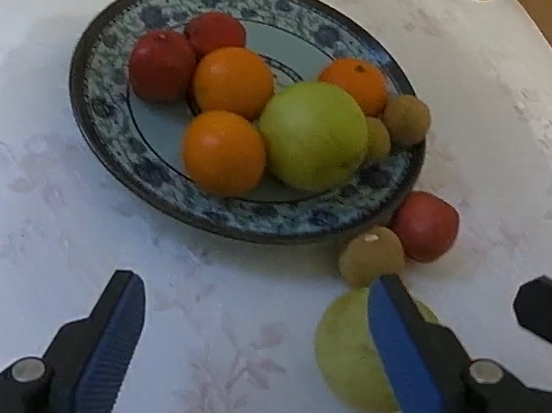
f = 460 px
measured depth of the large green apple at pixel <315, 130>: 17.0 cm.
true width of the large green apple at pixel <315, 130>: 4.0 cm.
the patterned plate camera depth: 26.5 cm.
